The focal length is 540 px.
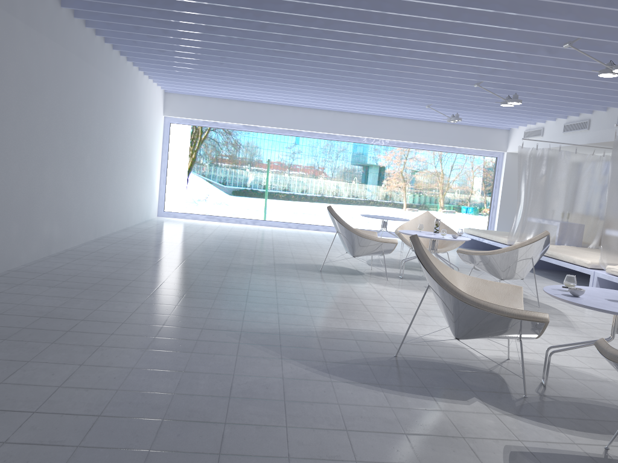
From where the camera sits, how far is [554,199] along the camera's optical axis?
27.4 ft

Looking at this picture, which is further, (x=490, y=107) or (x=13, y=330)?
(x=490, y=107)

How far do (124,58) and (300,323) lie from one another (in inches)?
213

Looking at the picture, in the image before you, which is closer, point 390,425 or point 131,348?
point 390,425

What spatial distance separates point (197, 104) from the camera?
34.5ft

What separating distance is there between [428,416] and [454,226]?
10995 mm

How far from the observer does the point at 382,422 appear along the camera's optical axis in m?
2.33

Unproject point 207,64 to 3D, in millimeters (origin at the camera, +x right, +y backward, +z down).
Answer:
(-1393, -7378, -2309)

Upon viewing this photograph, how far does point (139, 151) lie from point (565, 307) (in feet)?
22.1

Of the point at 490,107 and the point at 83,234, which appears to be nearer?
the point at 83,234

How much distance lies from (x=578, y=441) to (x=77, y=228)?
219 inches

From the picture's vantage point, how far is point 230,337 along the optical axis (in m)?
3.32

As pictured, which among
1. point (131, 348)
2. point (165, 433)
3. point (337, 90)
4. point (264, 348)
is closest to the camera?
point (165, 433)

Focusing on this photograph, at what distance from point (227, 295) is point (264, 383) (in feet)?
6.25

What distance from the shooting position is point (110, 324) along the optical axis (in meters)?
3.35

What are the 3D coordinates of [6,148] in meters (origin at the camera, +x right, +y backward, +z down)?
(-2.48, -4.39, -0.68)

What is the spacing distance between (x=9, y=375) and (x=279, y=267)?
3.78 metres

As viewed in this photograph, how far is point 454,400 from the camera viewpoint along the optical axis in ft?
8.75

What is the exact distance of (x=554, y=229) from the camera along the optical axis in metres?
8.39

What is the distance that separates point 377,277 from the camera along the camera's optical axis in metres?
6.11

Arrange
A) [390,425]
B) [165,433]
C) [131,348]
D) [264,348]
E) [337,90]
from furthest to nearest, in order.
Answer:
[337,90], [264,348], [131,348], [390,425], [165,433]

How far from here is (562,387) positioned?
3.00m

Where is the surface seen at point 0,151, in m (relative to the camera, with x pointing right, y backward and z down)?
(-2.47, -4.28, -0.64)
